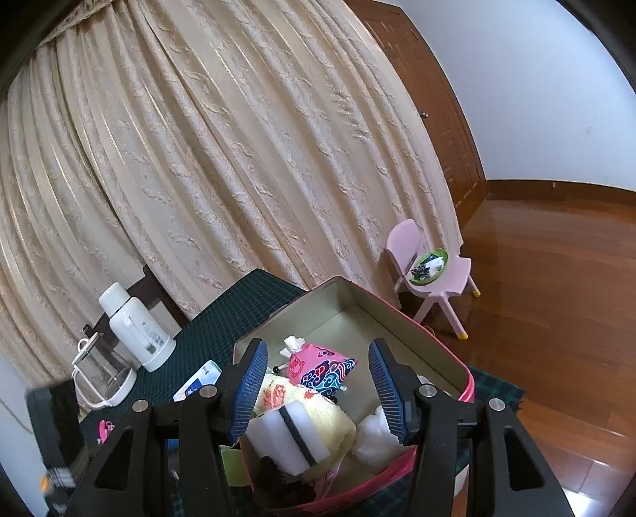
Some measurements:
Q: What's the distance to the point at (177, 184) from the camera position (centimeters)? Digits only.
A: 67.5
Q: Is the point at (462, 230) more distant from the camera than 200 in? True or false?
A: false
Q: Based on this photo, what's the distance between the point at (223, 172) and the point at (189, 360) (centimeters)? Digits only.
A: 58.5
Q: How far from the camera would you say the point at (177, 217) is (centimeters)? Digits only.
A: 74.3
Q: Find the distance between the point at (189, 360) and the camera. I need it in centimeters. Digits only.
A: 47.6
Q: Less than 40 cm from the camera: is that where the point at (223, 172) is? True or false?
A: false
